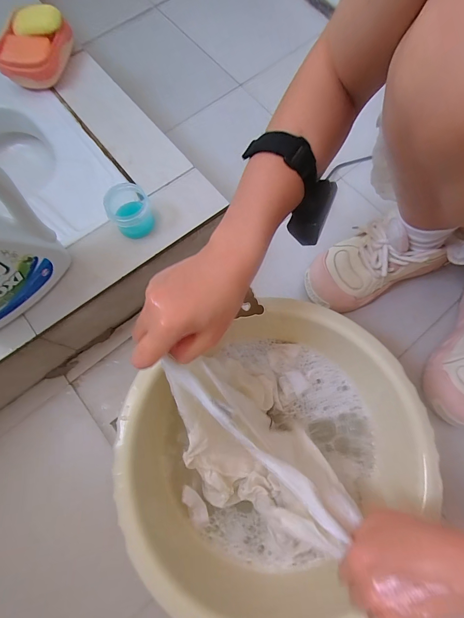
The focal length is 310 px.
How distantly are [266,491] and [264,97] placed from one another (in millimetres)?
734

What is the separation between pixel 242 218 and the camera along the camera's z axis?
0.881 feet

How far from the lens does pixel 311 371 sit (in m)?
0.437

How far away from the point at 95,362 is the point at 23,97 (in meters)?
0.445

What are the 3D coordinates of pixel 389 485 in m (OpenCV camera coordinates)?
(0.196, 0.220, 0.383)

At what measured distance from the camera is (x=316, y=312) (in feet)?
1.240

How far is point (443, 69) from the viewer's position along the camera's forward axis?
5.87 inches

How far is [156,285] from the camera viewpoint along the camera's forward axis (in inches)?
9.82

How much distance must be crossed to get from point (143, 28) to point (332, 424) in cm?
93.9

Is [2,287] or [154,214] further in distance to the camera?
[154,214]

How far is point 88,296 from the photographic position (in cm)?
38.9

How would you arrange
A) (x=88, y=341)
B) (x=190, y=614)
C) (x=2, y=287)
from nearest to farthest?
(x=190, y=614), (x=2, y=287), (x=88, y=341)

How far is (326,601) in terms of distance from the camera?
31.2 centimetres

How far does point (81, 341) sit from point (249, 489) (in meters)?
0.320

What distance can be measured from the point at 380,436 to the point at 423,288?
274 mm

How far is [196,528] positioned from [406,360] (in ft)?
1.283

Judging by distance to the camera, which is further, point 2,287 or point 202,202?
point 202,202

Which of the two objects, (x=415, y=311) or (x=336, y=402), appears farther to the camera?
(x=415, y=311)

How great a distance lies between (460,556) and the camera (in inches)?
8.77

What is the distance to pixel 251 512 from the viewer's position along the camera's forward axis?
39.0cm

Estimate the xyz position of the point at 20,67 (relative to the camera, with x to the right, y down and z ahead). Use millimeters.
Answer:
(-317, -362, 460)

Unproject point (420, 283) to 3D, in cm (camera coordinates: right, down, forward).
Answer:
(32.6, -4.3, 53.1)

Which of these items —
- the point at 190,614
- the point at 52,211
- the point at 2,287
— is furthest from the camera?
the point at 52,211
